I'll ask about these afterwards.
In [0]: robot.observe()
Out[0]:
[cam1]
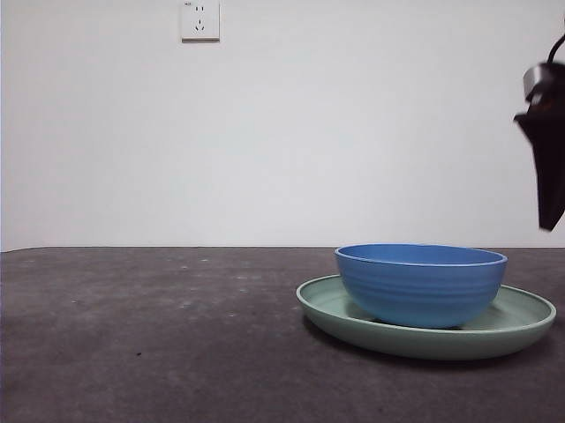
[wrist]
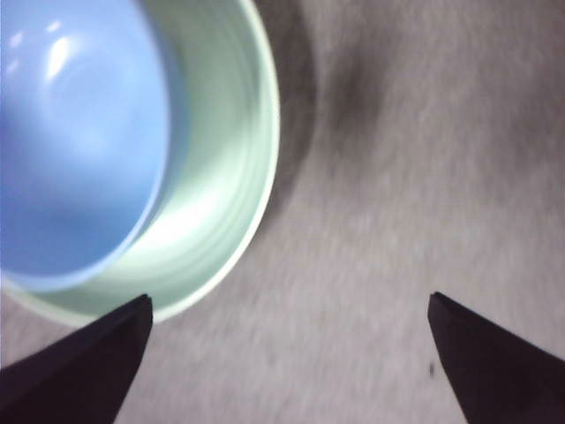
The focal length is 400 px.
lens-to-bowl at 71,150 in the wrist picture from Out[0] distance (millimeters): 215
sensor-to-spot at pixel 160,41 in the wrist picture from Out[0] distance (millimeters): 192
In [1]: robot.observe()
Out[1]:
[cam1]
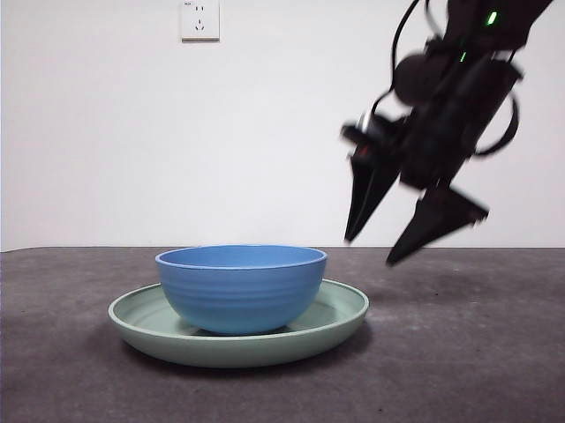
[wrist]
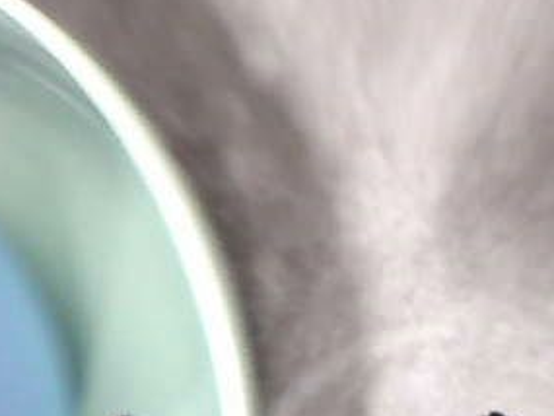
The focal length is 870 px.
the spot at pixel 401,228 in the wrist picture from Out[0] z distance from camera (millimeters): 188
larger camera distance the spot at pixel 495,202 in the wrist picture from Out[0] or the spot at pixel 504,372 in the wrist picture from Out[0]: spot at pixel 495,202 in the wrist picture from Out[0]
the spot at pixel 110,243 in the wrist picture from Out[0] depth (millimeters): 178
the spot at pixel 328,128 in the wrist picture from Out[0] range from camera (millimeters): 188
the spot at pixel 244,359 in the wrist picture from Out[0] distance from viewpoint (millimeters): 221
